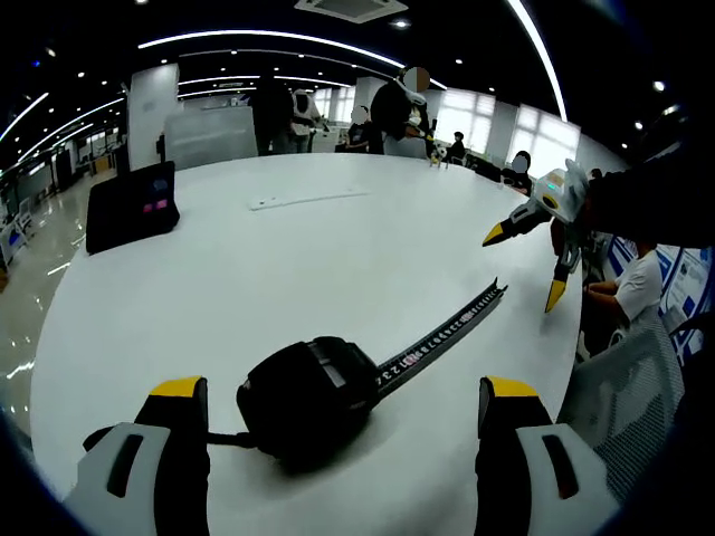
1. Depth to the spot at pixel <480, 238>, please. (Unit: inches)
About 19.3 inches.
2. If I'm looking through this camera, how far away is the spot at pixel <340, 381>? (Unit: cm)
Estimated at 10.0 centimeters.
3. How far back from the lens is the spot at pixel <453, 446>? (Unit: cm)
The spot at pixel <453, 446> sits about 14.7 centimeters away.
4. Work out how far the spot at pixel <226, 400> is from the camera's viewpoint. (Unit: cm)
I'd say 15.2 centimeters.
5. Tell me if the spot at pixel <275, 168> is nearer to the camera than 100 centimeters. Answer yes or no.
Yes
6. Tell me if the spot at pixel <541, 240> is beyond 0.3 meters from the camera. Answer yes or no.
Yes
